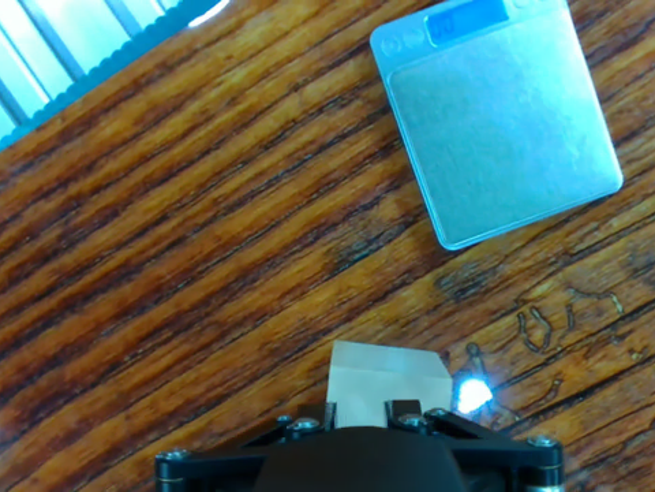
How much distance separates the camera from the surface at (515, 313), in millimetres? 347 mm
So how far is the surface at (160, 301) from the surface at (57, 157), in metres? 0.096 m
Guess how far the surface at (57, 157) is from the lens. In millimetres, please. 351 mm
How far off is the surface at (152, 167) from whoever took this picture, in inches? 13.7 in
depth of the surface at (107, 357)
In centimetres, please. 35.6 cm
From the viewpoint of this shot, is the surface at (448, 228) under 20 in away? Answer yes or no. yes
